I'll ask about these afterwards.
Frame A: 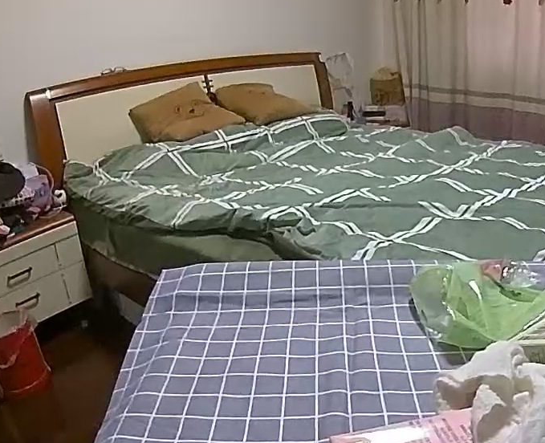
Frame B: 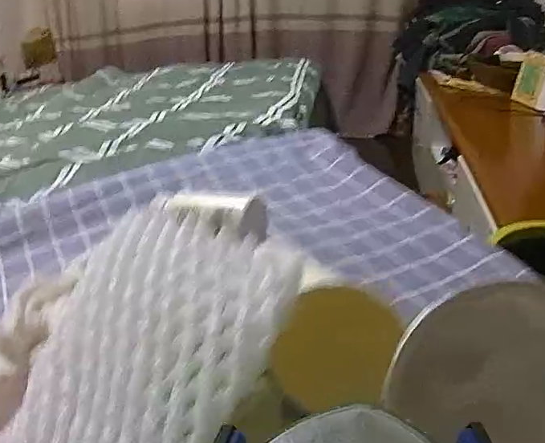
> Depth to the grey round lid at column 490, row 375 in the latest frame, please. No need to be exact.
~17 centimeters
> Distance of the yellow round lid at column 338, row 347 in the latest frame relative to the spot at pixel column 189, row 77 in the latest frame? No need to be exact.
~195 centimeters
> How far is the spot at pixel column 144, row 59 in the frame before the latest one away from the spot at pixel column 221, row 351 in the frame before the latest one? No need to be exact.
~229 centimeters
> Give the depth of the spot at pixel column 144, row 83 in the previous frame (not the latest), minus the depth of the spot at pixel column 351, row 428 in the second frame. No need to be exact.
228 centimeters
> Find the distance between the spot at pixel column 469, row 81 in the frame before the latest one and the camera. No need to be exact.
~309 centimeters
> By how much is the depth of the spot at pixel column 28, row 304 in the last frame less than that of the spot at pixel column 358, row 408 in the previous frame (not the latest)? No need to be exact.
14 centimeters
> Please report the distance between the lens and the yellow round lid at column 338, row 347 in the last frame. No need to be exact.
~20 centimeters
